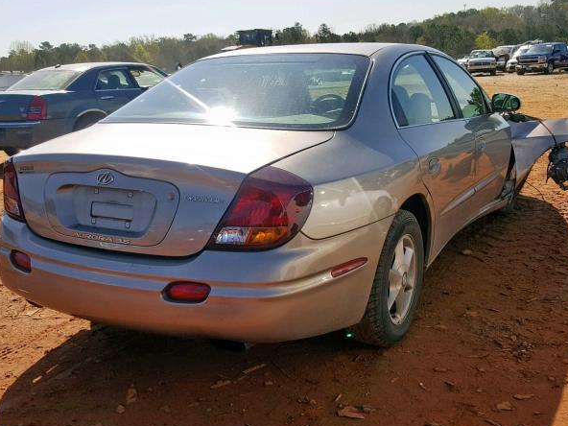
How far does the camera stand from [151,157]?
8.15ft

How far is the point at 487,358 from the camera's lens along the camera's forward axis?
3.04 m

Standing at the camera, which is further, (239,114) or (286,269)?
(239,114)

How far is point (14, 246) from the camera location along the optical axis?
2780 mm

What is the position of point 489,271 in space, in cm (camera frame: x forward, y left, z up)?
(429, -145, -41)

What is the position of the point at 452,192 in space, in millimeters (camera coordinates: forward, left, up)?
(3766, -1039, 127)

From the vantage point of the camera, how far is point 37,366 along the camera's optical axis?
3116mm

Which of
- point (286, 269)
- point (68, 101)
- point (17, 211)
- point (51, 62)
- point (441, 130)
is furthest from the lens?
point (51, 62)

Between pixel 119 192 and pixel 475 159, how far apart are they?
259 centimetres

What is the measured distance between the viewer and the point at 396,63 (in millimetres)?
3544

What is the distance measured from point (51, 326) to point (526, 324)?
2.73m

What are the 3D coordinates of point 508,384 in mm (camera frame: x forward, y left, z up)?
(2807, -1029, -787)

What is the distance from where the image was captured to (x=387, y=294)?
2987 millimetres

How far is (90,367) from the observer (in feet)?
10.1

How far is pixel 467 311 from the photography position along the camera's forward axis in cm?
362

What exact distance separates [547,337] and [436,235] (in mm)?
813

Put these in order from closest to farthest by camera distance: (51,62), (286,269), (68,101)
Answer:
1. (286,269)
2. (68,101)
3. (51,62)

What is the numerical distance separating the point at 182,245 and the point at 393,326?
127 cm

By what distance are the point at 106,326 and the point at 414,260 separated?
1.79 metres

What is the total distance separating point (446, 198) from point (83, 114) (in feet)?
23.0

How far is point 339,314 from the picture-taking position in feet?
8.69

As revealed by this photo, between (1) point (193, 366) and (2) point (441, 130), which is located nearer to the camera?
(1) point (193, 366)
